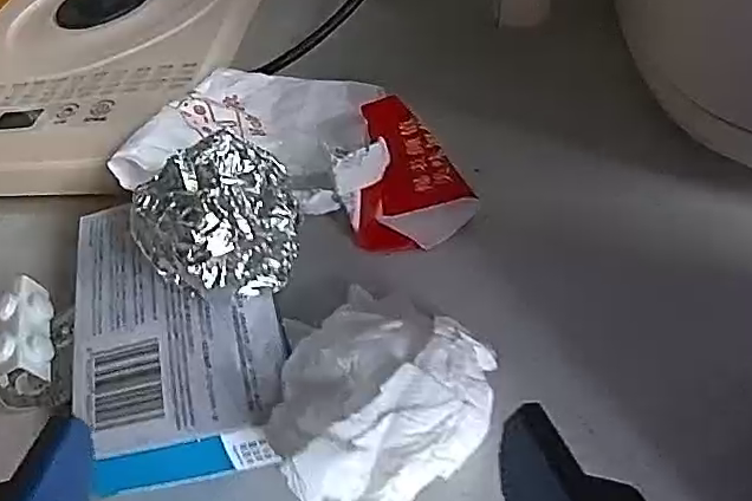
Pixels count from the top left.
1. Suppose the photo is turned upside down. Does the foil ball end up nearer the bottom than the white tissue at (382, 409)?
yes
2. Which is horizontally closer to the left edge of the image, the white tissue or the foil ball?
the foil ball
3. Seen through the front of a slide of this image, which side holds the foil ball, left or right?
left
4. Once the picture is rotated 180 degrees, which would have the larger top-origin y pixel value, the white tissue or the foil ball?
the foil ball
